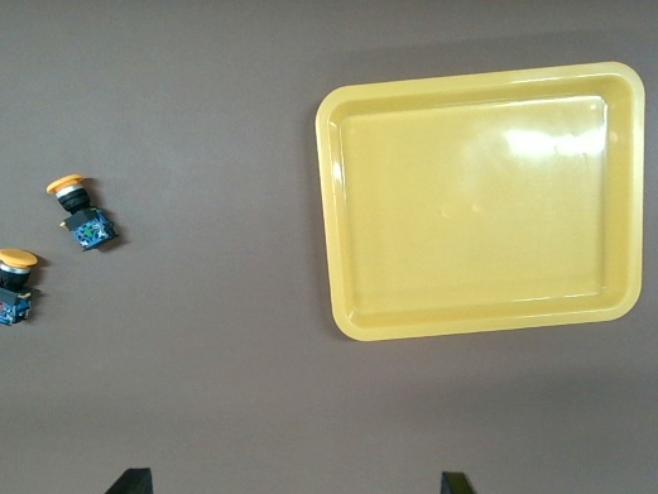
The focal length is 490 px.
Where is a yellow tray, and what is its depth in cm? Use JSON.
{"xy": [484, 193], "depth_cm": 53.3}
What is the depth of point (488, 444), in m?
0.583
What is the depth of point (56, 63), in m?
0.516
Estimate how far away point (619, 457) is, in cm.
58.3
